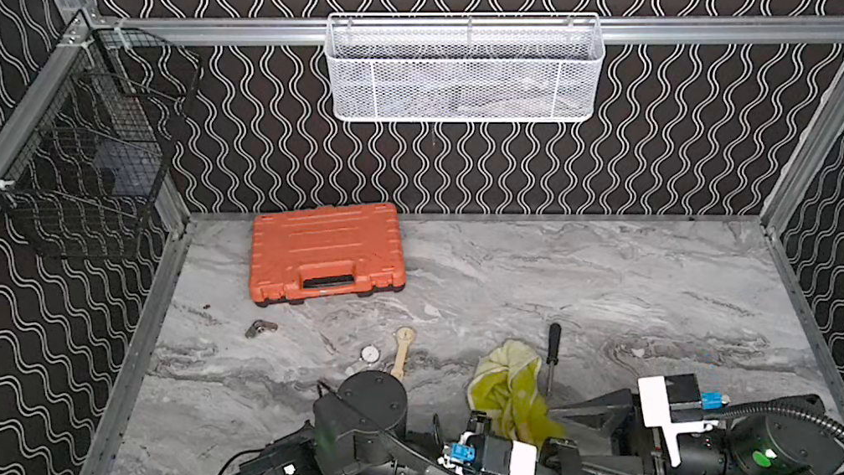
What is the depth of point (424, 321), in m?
1.083
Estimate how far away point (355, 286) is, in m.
1.074
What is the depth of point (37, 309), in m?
0.857
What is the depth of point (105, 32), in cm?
93.0
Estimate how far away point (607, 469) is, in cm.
53.8
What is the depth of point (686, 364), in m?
1.025
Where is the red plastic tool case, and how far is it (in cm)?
(355, 250), 111.7 cm
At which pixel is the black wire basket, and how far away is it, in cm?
(84, 169), 96.3 cm
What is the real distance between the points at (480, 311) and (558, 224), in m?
0.268
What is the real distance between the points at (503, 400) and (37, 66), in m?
0.811
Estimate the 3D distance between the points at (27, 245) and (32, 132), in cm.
14.1
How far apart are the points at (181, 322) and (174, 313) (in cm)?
3.1
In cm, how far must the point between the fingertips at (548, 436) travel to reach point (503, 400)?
38.3
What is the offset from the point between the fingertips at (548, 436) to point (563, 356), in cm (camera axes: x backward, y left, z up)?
-46.2, -10.3, 2.0
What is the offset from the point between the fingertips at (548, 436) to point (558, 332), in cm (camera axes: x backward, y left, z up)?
-48.1, -9.9, 5.9
